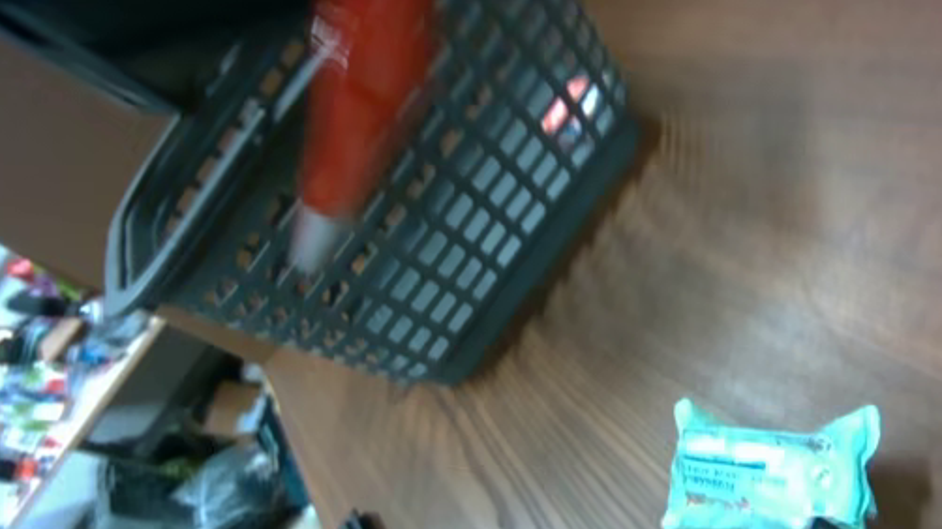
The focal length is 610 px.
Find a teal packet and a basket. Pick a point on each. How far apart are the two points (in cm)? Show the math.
Teal packet: at (759, 481), depth ≈ 31.8 cm
Basket: at (520, 145), depth ≈ 49.3 cm
Difference in the image plane ≈ 26.1 cm
Depth difference = 49.3 − 31.8 = 17.5 cm
Straight-line distance = √(difference in the image plane² + depth difference²) = √(26.1² + 17.5²) = 31.4 cm
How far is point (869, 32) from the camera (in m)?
0.457
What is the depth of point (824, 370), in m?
0.365
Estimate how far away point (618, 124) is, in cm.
54.2
